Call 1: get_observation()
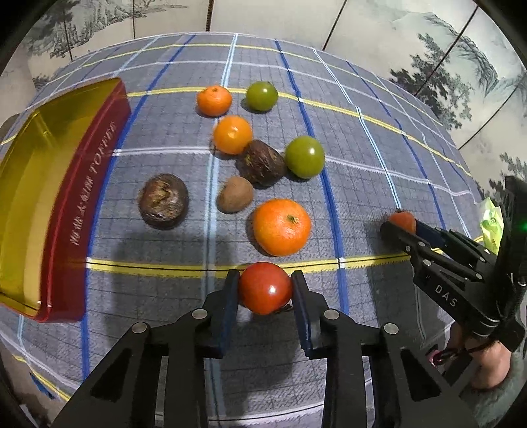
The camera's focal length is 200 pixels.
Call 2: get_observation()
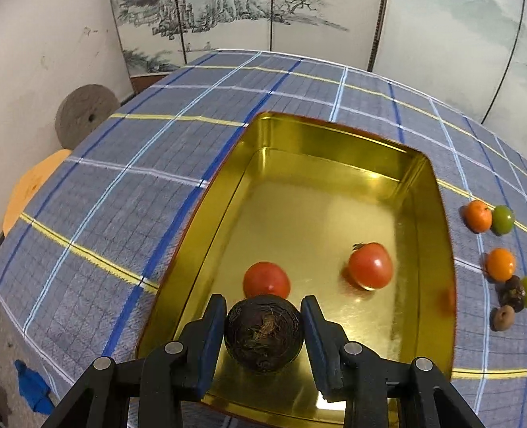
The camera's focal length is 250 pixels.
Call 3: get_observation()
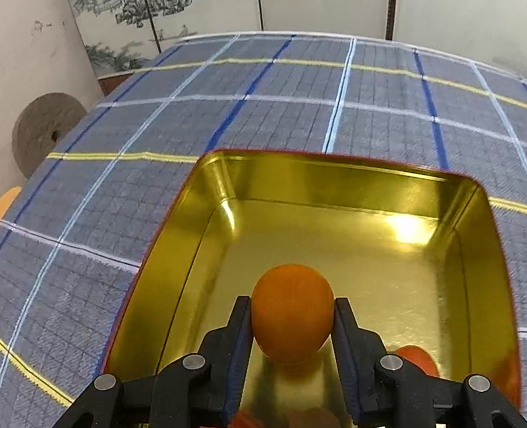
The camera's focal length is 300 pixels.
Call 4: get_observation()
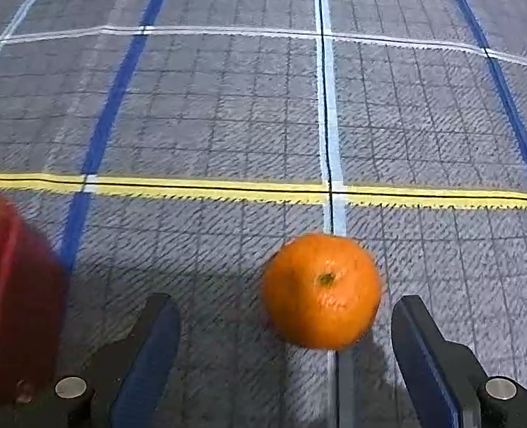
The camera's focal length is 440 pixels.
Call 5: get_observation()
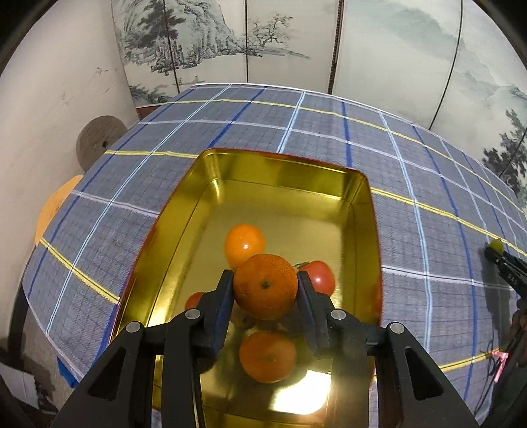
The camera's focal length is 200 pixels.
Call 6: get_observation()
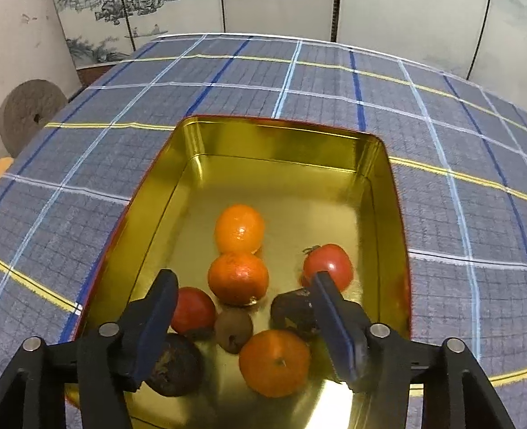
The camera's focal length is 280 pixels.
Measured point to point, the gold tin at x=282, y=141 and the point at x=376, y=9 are 29.3 in apart.
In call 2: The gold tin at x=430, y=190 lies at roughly 7.2 in from the camera.
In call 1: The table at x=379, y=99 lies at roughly 12.9 in from the camera.
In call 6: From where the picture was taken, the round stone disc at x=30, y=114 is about 39.1 in away.
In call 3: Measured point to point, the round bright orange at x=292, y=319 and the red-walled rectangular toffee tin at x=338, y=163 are 4.1 in apart.
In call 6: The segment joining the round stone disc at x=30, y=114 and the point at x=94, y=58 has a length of 19.0 in.
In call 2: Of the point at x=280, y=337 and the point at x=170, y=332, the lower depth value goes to the point at x=280, y=337.
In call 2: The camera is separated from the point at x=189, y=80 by 15.9 in.
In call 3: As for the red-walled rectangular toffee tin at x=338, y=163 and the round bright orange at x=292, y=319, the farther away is the red-walled rectangular toffee tin.
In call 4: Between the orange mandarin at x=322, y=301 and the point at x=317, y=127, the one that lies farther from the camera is the point at x=317, y=127.
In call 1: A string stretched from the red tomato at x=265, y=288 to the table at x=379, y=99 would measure 17.8 in.
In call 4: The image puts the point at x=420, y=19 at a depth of 9.5 in.
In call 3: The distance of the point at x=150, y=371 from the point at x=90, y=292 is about 3.3 in.
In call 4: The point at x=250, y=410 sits 5.2 in from the camera.
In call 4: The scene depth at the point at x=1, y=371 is 4.0 in.
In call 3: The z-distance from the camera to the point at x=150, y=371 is 5.5 in.
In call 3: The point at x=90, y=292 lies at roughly 7.3 in from the camera.
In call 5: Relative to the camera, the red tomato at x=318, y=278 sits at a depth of 5.7 in.
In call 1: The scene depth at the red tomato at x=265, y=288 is 4.1 in.
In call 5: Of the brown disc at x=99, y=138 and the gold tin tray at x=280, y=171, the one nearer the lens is the gold tin tray.
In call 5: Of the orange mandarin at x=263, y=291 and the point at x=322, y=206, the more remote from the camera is the point at x=322, y=206.
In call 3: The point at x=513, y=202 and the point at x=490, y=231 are 4.2 in apart.
